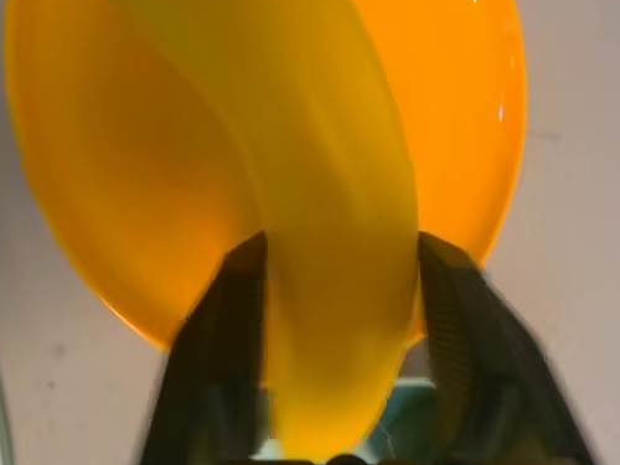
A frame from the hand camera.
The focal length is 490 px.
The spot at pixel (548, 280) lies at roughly 26.8 centimeters from the camera.
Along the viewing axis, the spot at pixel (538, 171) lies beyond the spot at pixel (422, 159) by 4.3 centimeters.
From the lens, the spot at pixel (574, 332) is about 28.7 centimeters away.
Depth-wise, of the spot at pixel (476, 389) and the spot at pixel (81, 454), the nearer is the spot at pixel (476, 389).
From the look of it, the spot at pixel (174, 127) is 15.8 centimeters from the camera.
